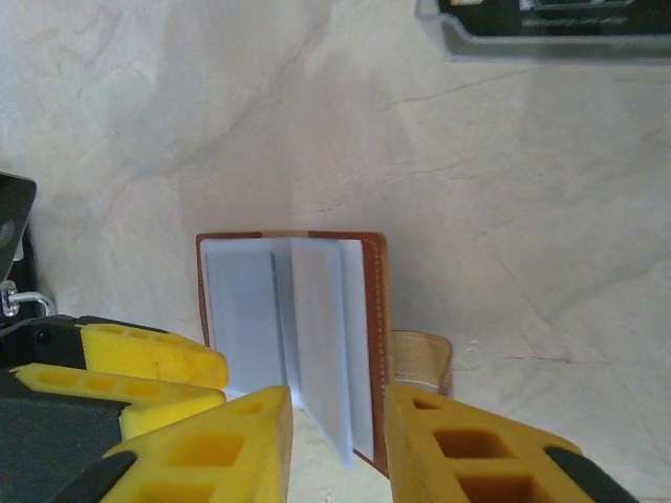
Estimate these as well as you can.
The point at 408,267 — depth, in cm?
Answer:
19.0 cm
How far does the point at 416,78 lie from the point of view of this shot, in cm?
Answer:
17.7 cm
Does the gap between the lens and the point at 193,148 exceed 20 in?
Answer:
No
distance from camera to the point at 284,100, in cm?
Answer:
21.9 cm
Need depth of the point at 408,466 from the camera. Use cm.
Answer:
6.8 cm
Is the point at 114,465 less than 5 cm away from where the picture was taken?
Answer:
No
